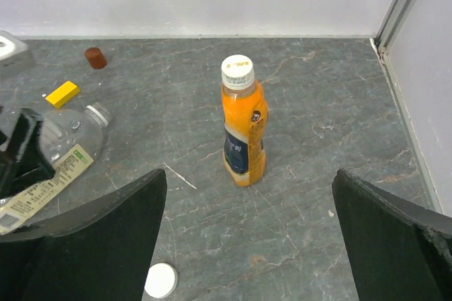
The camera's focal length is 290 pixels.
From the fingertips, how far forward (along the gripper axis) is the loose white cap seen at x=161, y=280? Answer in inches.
0.4 inches

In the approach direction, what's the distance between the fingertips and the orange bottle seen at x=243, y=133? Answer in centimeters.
11.6 centimeters

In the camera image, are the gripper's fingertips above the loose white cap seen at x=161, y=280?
yes

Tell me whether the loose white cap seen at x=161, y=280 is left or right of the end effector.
left

